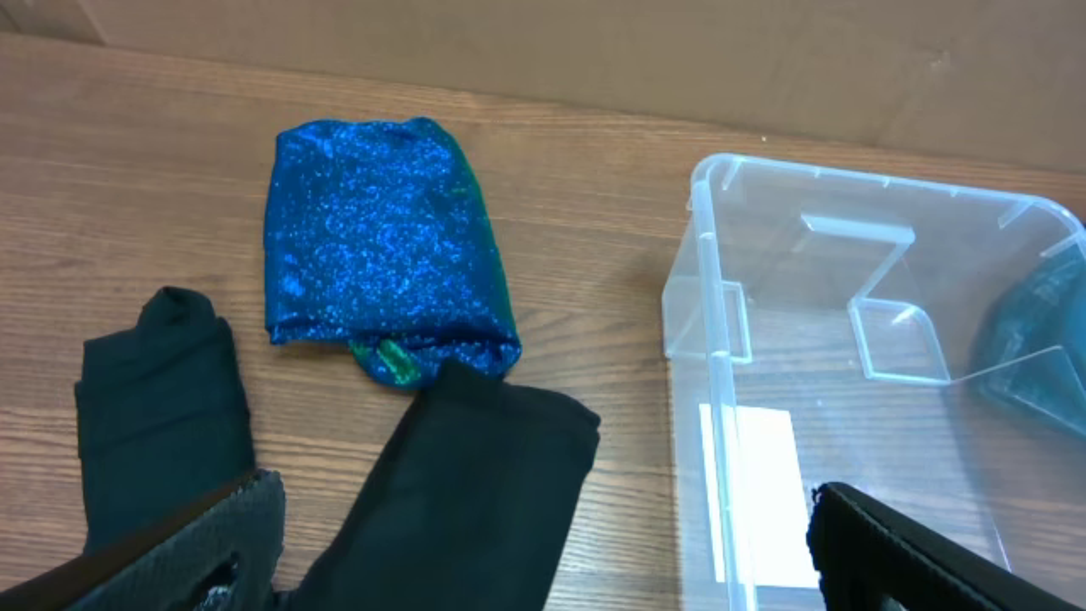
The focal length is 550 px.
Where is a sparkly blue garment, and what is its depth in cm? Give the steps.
Location: (382, 262)
Edge pixels: (264, 256), (497, 252)
Size in pixels = sqrt((497 - 264)**2 + (256 - 252)**2) = 233 px
Actual size ~ 16.6 cm
Depth = focal length * actual size / size in pixels = 550 * 16.6 / 233 = 39.2 cm
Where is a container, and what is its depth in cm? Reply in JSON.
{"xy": [876, 294], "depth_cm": 47.3}
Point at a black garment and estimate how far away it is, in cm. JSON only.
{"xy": [160, 396], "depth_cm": 34.8}
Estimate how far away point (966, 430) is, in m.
0.434
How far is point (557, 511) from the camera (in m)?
0.335
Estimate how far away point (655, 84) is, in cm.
55.9
